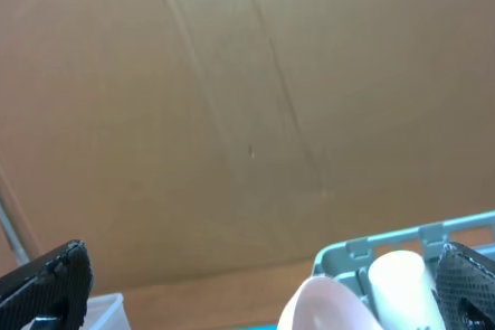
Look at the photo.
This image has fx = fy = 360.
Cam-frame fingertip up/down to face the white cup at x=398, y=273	down
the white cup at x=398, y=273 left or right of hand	right
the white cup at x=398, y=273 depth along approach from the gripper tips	19.8 centimeters
